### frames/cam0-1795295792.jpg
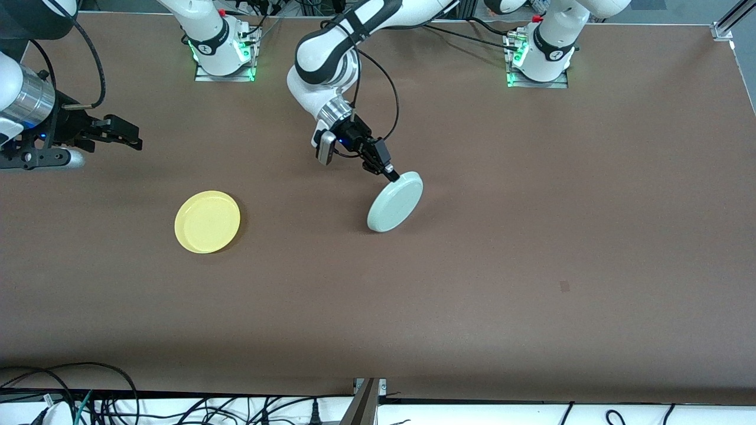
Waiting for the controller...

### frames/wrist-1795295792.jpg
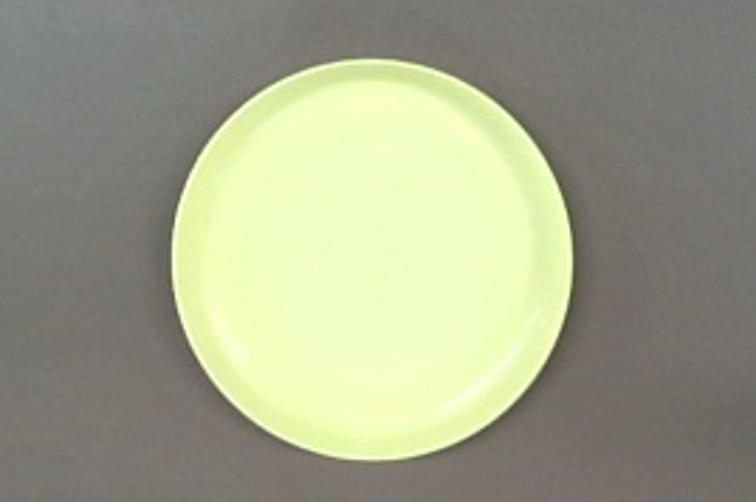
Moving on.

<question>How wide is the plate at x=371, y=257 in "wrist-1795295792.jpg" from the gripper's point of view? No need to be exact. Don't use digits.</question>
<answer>nineteen centimetres</answer>
